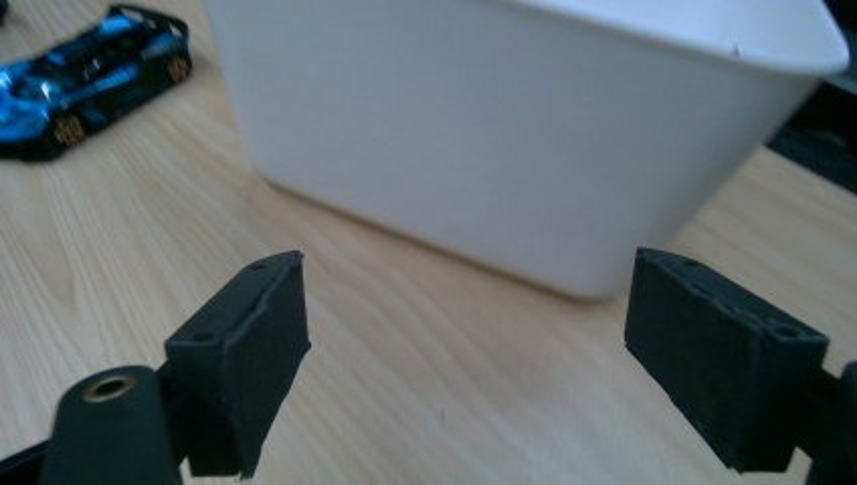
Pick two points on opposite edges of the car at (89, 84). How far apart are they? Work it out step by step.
Actual span ~ 6.0 cm
Opposite edges: (66, 41), (110, 123)
Span in pixels = sqrt((110 - 66)**2 + (123 - 41)**2) = 93 px
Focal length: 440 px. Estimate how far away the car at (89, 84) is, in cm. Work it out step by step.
Distance = focal length * actual span / span in pixels = 440 * 6.0 / 93 = 28.4 cm
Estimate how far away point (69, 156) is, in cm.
26.9
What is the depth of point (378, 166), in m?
0.223
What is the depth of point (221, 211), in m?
0.258
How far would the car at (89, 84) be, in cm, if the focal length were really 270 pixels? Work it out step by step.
Distance = focal length * actual span / span in pixels = 270 * 6.0 / 93 = 17.4 cm
